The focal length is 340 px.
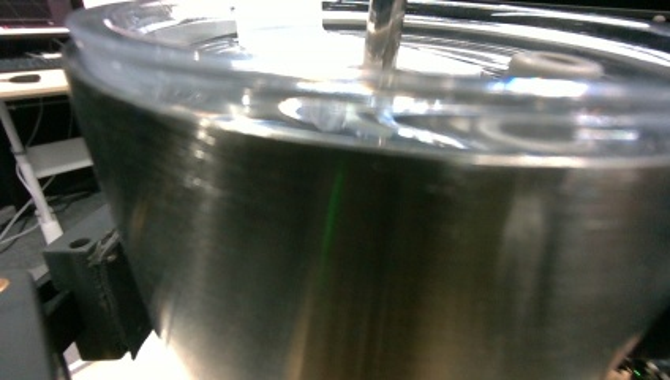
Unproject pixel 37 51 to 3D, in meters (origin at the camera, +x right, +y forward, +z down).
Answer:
(-1.232, 1.408, -0.573)

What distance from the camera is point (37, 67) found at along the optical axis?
125.3cm

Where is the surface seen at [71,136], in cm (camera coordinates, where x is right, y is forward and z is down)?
(-128.2, 165.5, -26.0)

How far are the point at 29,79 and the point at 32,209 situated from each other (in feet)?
2.637

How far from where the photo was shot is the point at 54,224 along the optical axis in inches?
60.00

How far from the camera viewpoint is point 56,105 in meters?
1.559

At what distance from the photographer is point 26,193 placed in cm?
161.7

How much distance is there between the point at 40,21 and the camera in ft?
4.486

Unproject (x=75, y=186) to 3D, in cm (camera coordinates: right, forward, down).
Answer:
(-139.6, 182.4, -2.3)

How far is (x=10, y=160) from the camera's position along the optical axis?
4.996ft

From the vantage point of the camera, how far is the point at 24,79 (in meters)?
1.143

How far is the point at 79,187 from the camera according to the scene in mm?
1846

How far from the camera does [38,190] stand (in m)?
1.449
